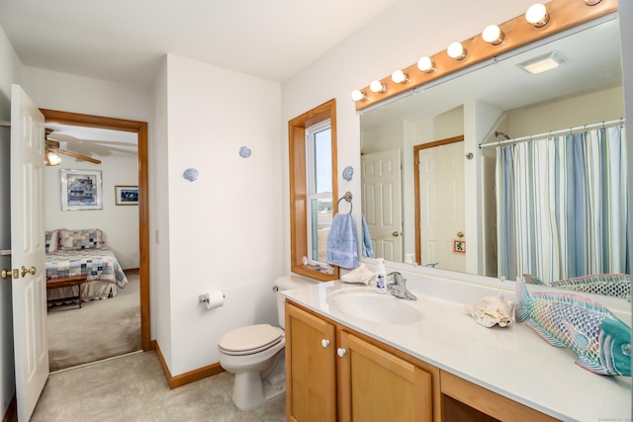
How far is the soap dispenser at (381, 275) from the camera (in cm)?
157.9
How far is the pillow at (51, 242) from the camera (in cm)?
504.7
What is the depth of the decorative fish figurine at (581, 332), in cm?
84.6
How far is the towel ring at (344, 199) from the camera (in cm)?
197.5
